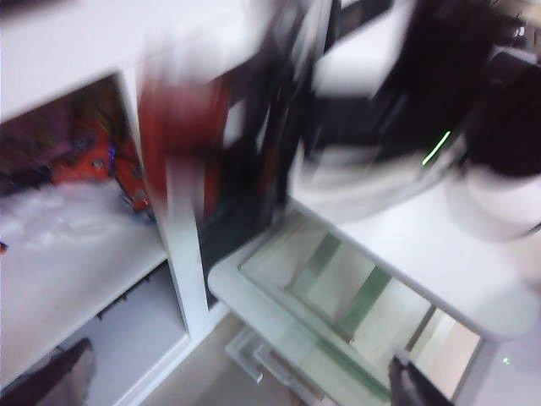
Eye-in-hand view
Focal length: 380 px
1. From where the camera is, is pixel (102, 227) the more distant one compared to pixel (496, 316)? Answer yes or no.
yes
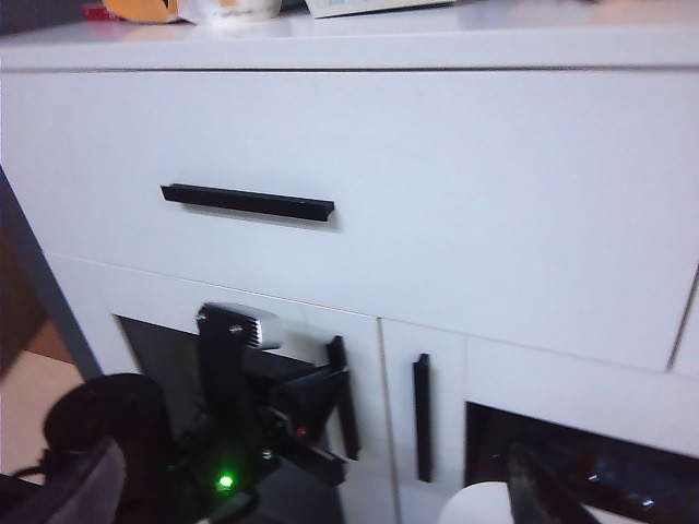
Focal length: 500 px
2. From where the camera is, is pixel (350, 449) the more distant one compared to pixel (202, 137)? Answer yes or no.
yes
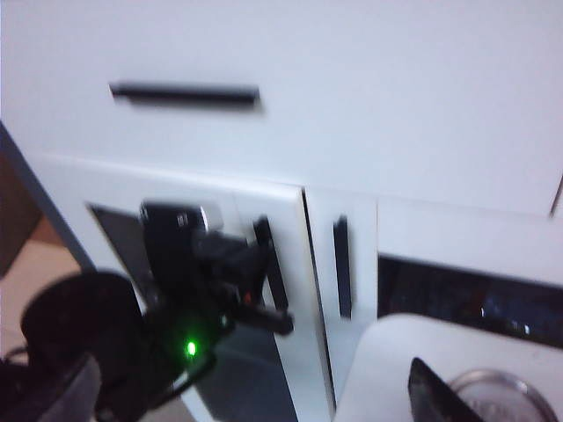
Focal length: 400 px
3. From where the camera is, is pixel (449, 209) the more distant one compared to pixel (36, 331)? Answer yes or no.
yes
